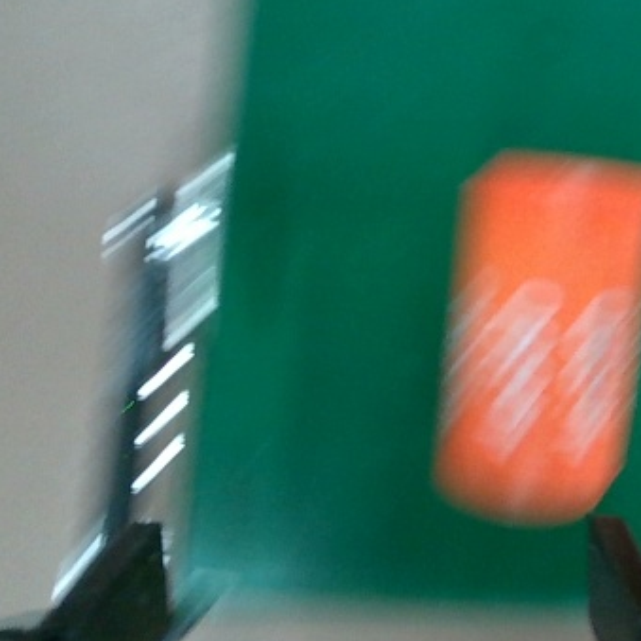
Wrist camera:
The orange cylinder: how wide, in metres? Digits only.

0.057

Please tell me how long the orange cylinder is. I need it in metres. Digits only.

0.112

